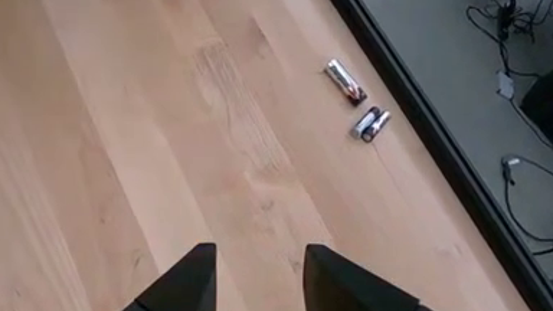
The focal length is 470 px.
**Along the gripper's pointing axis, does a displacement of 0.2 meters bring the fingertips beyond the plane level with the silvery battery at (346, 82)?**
No

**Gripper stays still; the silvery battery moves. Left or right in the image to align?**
left

